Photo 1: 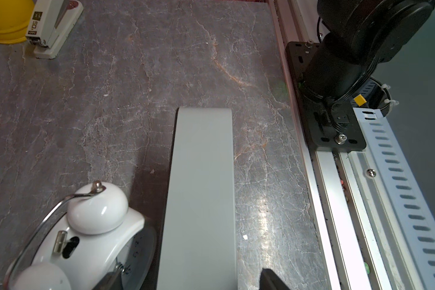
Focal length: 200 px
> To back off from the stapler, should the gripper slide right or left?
right
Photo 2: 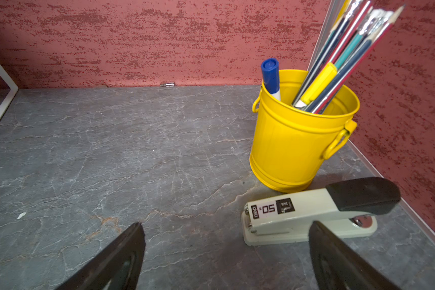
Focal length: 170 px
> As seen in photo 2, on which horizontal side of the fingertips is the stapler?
right
